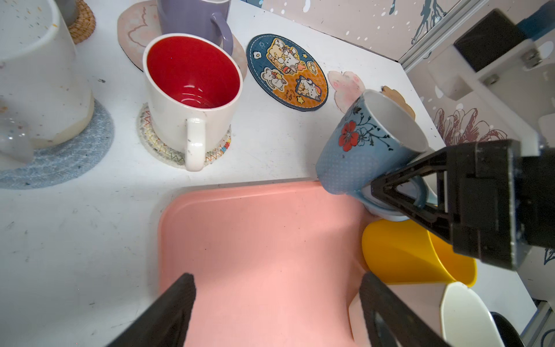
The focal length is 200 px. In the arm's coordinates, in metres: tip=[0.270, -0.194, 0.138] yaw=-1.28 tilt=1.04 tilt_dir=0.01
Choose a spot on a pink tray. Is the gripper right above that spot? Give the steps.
Pink tray: at (266, 243)
Spot straight below the gripper: (222, 282)
Offset right in the picture ≈ 0.047 m
Offset up in the picture ≈ 0.038 m
Picture right, in the arm's axes = (cos(yaw), sin(yaw)) = (cos(-1.28), sin(-1.28)) = (0.287, -0.958)
Picture up, in the arm's axes = (-sin(yaw), cos(yaw)) = (0.958, 0.287)
Move = offset right × picture right + offset up × picture up = 0.047 × (0.287, -0.958) + 0.038 × (0.958, 0.287) = (0.050, -0.034) m
Target = tip + move = (0.270, -0.194) + (0.050, -0.034) = (0.320, -0.228) m
Distance to move = √(0.050² + (-0.034)²) = 0.060 m
Lined up (within 0.02 m)? 0.060 ≥ 0.02, so no
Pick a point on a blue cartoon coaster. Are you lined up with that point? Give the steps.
Blue cartoon coaster: at (286, 70)
Spot straight below the gripper: (222, 282)
Offset right in the picture ≈ 0.076 m
Offset up in the picture ≈ 0.340 m
Picture right, in the arm's axes = (cos(yaw), sin(yaw)) = (cos(-1.28), sin(-1.28)) = (0.287, -0.958)
Picture up, in the arm's axes = (-sin(yaw), cos(yaw)) = (0.958, 0.287)
Move = offset right × picture right + offset up × picture up = 0.076 × (0.287, -0.958) + 0.340 × (0.958, 0.287) = (0.348, 0.025) m
Target = tip + move = (0.270, -0.194) + (0.348, 0.025) = (0.618, -0.169) m
Distance to move = √(0.348² + 0.025²) = 0.349 m
Lined up (within 0.02 m)? 0.349 ≥ 0.02, so no
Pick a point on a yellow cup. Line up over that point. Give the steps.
Yellow cup: at (407, 256)
Spot straight below the gripper: (222, 282)
Offset right in the picture ≈ 0.192 m
Offset up in the picture ≈ 0.025 m
Picture right, in the arm's axes = (cos(yaw), sin(yaw)) = (cos(-1.28), sin(-1.28)) = (0.287, -0.958)
Picture up, in the arm's axes = (-sin(yaw), cos(yaw)) = (0.958, 0.287)
Move = offset right × picture right + offset up × picture up = 0.192 × (0.287, -0.958) + 0.025 × (0.958, 0.287) = (0.079, -0.177) m
Target = tip + move = (0.270, -0.194) + (0.079, -0.177) = (0.349, -0.371) m
Distance to move = √(0.079² + (-0.177)²) = 0.194 m
Lined up before the move (within 0.02 m)? 0.194 ≥ 0.02, so no
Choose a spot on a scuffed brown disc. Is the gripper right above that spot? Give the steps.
Scuffed brown disc: at (81, 29)
Spot straight below the gripper: (222, 282)
Offset right in the picture ≈ -0.201 m
Offset up in the picture ≈ 0.248 m
Picture right, in the arm's axes = (cos(yaw), sin(yaw)) = (cos(-1.28), sin(-1.28)) = (0.287, -0.958)
Picture up, in the arm's axes = (-sin(yaw), cos(yaw)) = (0.958, 0.287)
Move = offset right × picture right + offset up × picture up = -0.201 × (0.287, -0.958) + 0.248 × (0.958, 0.287) = (0.180, 0.264) m
Target = tip + move = (0.270, -0.194) + (0.180, 0.264) = (0.450, 0.070) m
Distance to move = √(0.180² + 0.264²) = 0.320 m
Lined up (within 0.02 m)? 0.320 ≥ 0.02, so no
